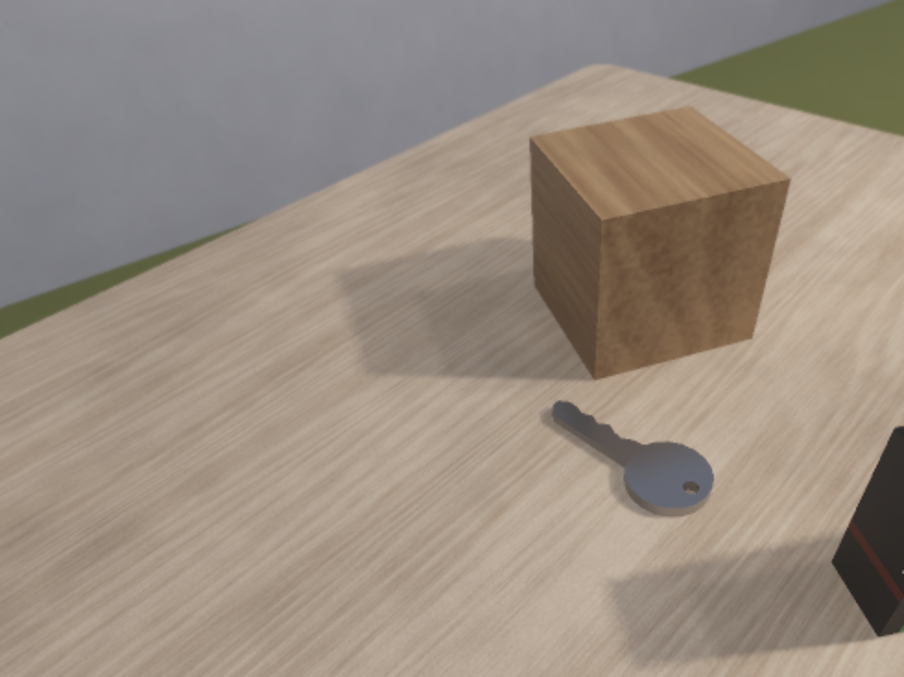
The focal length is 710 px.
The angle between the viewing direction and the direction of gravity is 52 deg.
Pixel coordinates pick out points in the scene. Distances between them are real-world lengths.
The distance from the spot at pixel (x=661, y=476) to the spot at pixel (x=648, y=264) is 6 centimeters.
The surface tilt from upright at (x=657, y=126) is 90 deg.
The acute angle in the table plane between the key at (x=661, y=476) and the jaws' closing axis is 55 deg.
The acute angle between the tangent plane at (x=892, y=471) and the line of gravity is 0 deg.
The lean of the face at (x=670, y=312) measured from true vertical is 0 deg.
